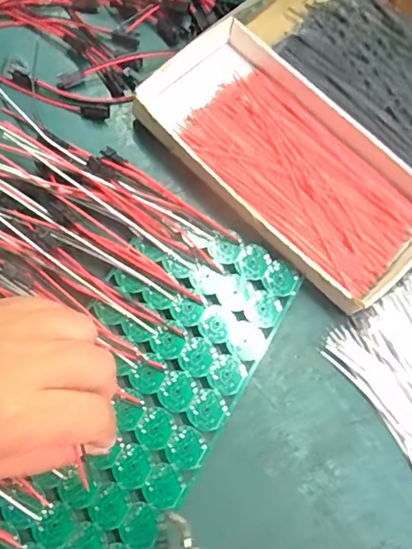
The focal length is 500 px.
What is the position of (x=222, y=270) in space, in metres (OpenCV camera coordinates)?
(0.009, -0.002, 0.298)

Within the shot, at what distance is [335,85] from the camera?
1.119 ft

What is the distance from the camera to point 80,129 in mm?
319

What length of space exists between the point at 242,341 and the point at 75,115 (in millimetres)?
177

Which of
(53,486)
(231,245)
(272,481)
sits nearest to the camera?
(53,486)

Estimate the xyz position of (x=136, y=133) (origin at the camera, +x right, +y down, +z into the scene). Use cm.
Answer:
(-4.6, -9.1, 32.4)

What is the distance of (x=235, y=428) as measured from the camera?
0.278 m

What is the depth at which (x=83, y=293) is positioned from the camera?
274 millimetres

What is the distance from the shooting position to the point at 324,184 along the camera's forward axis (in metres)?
0.320

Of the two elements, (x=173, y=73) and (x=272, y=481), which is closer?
(x=272, y=481)

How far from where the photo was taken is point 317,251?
11.98 inches

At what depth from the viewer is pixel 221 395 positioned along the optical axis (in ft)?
0.902

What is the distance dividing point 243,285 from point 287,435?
0.087 m

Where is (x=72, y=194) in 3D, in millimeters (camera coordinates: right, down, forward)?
(-79, -46, 288)

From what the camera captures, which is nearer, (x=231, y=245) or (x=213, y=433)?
(x=213, y=433)

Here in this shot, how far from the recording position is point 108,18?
347mm

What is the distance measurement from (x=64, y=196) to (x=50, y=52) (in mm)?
114

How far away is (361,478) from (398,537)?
0.034 m

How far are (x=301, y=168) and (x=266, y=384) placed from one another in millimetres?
133

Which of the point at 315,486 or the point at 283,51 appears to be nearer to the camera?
the point at 315,486

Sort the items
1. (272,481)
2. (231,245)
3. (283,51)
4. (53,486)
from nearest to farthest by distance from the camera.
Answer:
(53,486), (272,481), (231,245), (283,51)

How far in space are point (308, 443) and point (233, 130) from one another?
7.42 inches

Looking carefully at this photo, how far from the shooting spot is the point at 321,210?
0.314 meters
